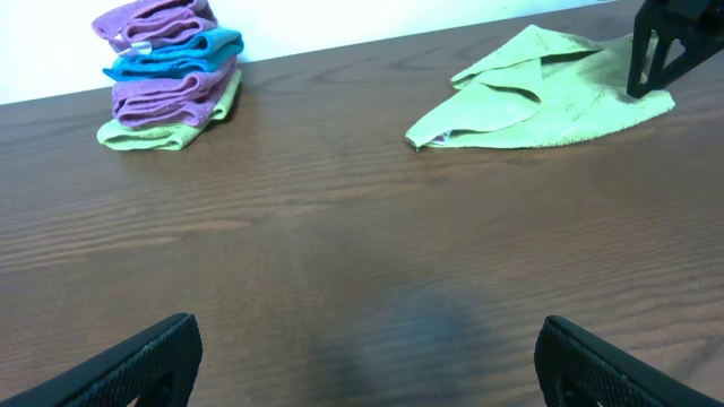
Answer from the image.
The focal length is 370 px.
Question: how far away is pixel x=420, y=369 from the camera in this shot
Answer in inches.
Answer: 8.7 in.

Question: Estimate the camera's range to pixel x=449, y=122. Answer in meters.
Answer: Approximately 0.378 m.

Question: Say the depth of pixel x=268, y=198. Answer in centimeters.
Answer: Looks like 34.1 cm.

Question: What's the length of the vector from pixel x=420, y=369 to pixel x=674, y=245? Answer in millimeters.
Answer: Just about 212 mm.

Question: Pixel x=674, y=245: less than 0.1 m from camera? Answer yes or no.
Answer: no

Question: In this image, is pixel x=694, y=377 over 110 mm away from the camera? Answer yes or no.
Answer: yes

